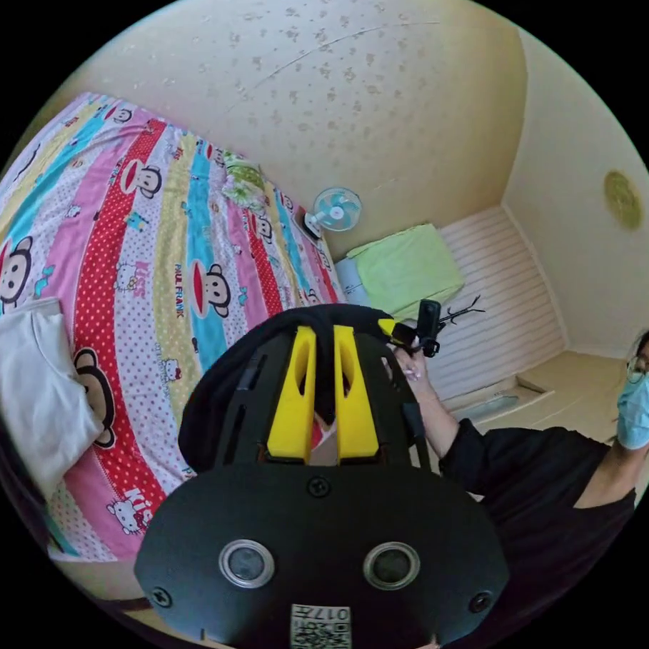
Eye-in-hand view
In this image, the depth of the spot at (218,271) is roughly 63 centimeters.
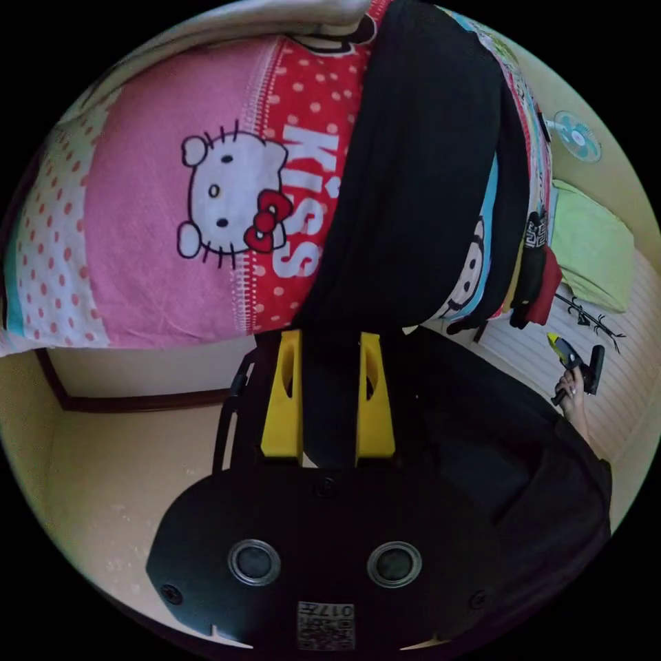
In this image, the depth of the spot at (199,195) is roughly 8 centimeters.
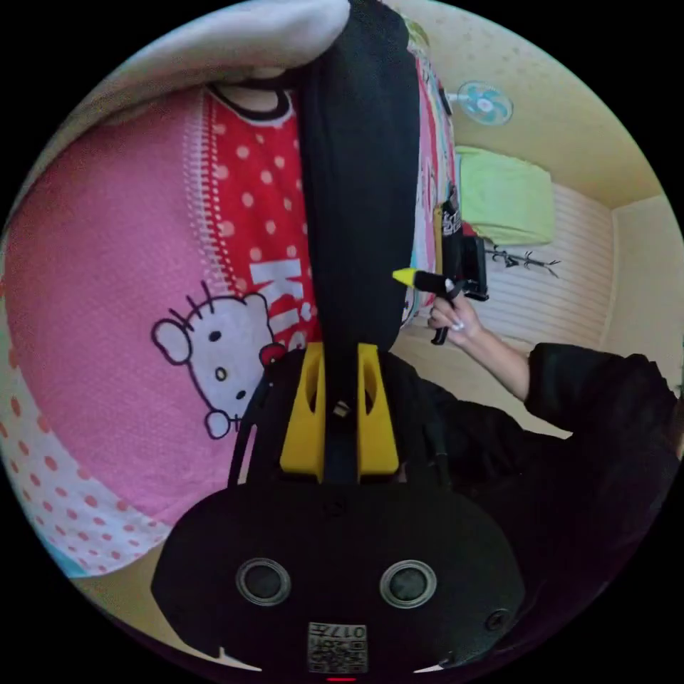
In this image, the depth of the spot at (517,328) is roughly 211 centimeters.
